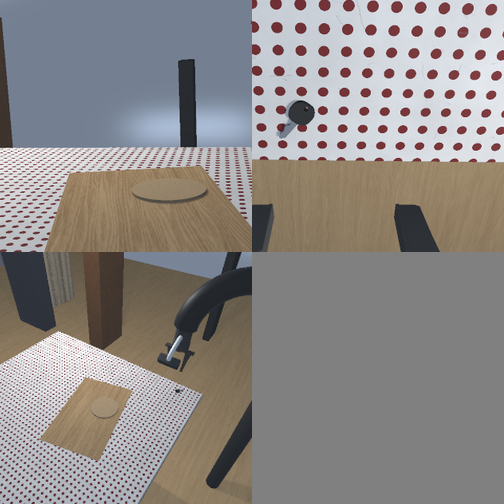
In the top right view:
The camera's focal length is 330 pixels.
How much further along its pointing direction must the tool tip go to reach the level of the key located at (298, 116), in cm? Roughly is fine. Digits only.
14

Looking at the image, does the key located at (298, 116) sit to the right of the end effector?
Nope

